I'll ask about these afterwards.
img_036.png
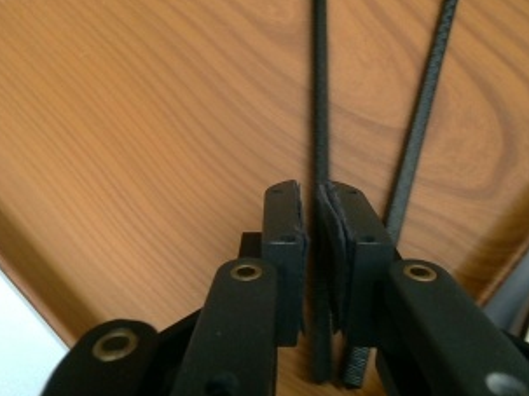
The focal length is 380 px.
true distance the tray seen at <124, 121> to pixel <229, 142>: 3.6 centimetres.
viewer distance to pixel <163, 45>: 13.4 centimetres.
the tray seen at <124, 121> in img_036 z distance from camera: 12.7 centimetres.
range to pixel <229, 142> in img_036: 12.6 centimetres.
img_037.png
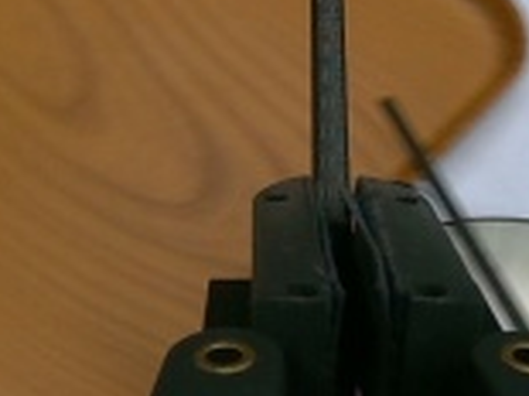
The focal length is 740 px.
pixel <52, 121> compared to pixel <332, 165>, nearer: Pixel <332, 165>.
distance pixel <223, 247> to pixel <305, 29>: 9.2 centimetres.
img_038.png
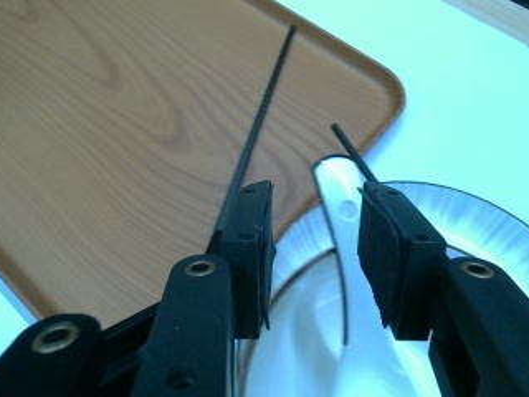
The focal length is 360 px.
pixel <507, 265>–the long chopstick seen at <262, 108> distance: 17.9 centimetres.
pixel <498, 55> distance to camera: 29.3 centimetres.
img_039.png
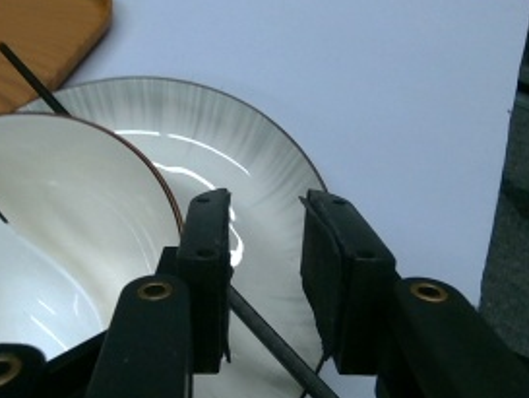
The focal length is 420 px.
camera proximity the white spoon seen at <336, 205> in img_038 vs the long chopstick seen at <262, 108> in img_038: The white spoon.
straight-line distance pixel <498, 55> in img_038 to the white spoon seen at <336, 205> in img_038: 27.1 centimetres.
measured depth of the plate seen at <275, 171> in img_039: 19.3 centimetres.
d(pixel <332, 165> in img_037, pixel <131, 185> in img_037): 13.4 centimetres.
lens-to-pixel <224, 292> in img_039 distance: 7.9 centimetres.
